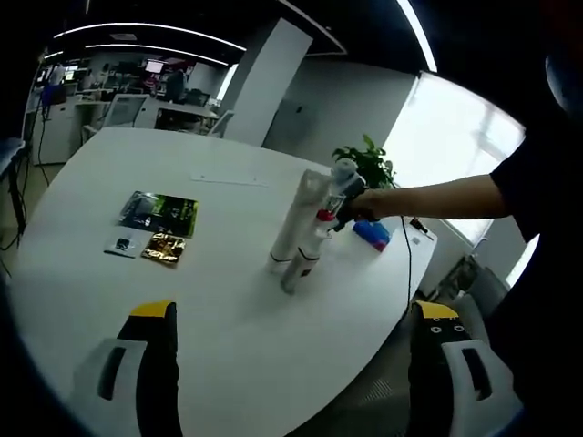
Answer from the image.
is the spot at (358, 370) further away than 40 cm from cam no
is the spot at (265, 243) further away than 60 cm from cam no
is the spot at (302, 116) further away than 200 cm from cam yes
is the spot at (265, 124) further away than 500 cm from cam no
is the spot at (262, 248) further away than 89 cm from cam no
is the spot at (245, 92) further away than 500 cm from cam no
